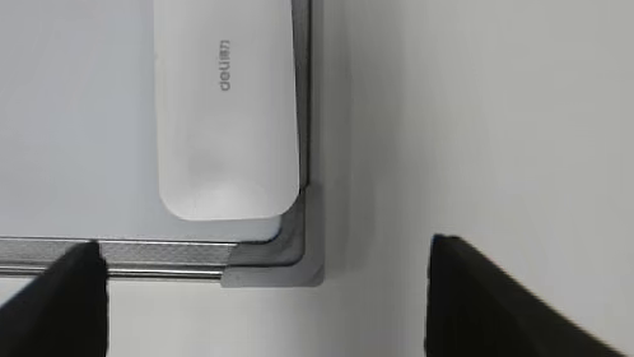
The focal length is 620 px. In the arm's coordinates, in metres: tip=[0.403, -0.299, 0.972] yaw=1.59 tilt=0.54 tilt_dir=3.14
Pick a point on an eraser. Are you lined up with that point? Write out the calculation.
Eraser: at (224, 79)
Where the gripper would land: (254, 246)
Offset right in the image ≈ -0.013 m
Offset up in the image ≈ 0.079 m
Image right, in the arm's axes = (cos(yaw), sin(yaw)) = (cos(1.59), sin(1.59)) = (-0.019, 1.000)
Image up, in the arm's axes = (-sin(yaw), cos(yaw)) = (-1.000, -0.019)
Move = offset right * image right + offset up * image up = -0.013 * (-0.019, 1.000) + 0.079 * (-1.000, -0.019) = (-0.079, -0.015) m
Goal = tip + move = (0.403, -0.299) + (-0.079, -0.015) = (0.324, -0.314) m
Distance to move = sqrt((-0.079)^2 + (-0.015)^2) = 0.080 m
Lined up (within 0.02 m)? 0.080 >= 0.02, so no
